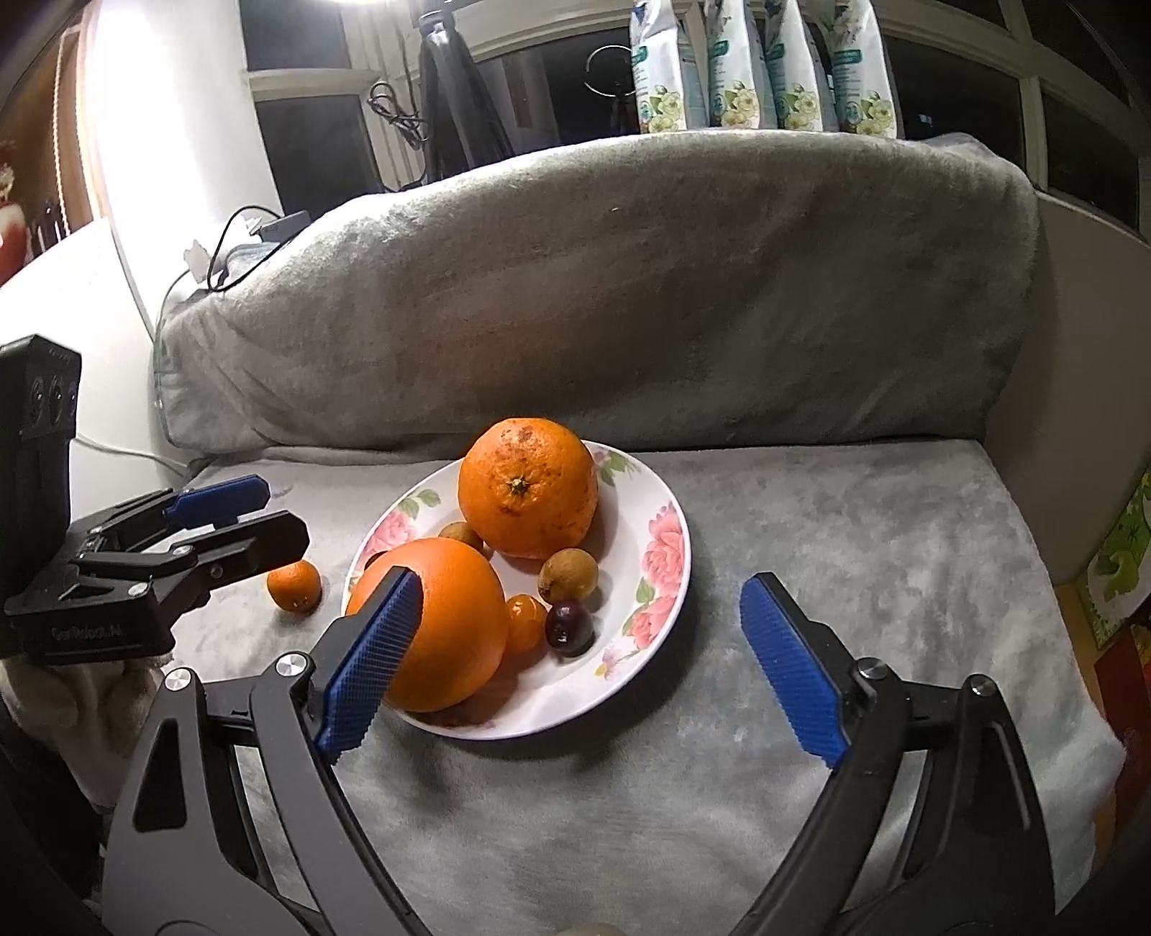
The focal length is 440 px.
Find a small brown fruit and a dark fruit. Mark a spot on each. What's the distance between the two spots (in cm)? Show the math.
Small brown fruit: pixel (569, 577), depth ≈ 19.5 cm
Dark fruit: pixel (569, 628), depth ≈ 18.1 cm
Offset across the image ≈ 2.0 cm
Depth offset = 19.5 − 18.1 = 1.4 cm
Total distance = √(offset across the image² + depth offset²) = √(2.0² + 1.4²) = 2.4 cm
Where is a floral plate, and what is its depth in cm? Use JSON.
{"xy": [637, 541], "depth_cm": 21.3}
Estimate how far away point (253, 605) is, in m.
0.244
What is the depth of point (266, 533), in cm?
12.2
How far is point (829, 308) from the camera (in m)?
0.206
